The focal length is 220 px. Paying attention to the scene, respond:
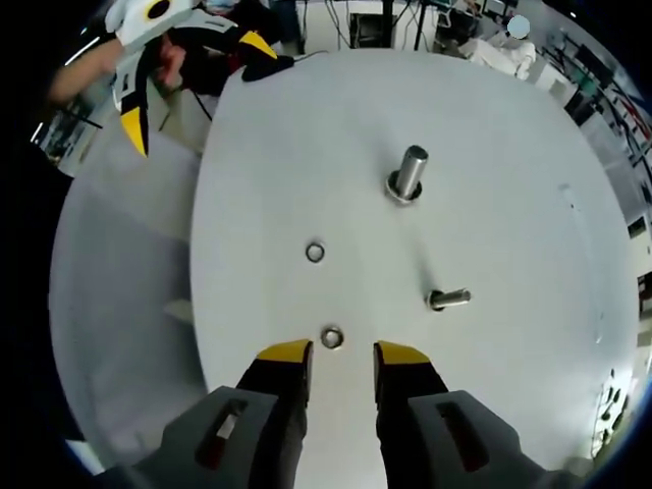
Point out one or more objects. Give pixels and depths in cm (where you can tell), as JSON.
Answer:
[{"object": "washer", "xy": [331, 337], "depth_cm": 17.3}, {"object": "worktop", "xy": [509, 153]}, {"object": "small bolt", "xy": [448, 297], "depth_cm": 14.1}]

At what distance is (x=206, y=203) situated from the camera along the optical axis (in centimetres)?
22.4

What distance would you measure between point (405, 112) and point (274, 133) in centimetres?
18.5

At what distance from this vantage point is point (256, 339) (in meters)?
0.175

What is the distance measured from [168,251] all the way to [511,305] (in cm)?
40.0

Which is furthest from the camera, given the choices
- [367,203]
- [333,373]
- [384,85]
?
[384,85]

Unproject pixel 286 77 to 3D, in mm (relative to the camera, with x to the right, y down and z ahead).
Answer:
(-87, -319, 300)

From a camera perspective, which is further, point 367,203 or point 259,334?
point 367,203

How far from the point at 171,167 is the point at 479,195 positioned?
1.330 feet

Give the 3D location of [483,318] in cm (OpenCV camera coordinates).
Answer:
(14.6, 6.6, 16.7)

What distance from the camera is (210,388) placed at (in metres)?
0.160

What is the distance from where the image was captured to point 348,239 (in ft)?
0.650

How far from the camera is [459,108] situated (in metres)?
0.255

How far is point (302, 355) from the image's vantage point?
0.281 ft

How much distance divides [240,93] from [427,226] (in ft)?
1.285

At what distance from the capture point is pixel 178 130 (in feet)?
2.450

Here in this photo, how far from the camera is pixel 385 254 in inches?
7.55

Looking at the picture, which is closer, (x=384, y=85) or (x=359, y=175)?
(x=359, y=175)
